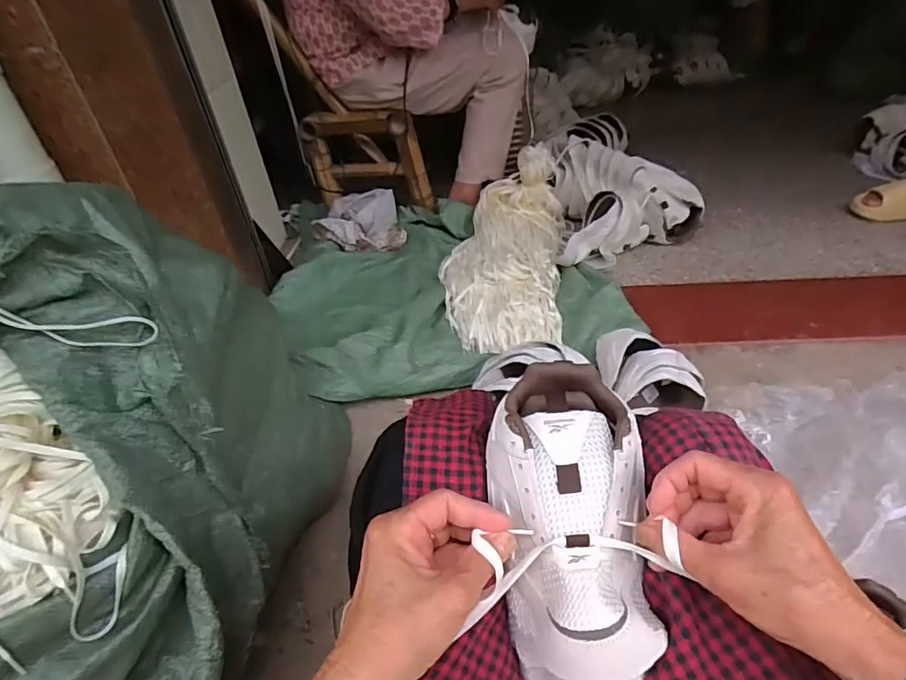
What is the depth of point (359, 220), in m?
1.30
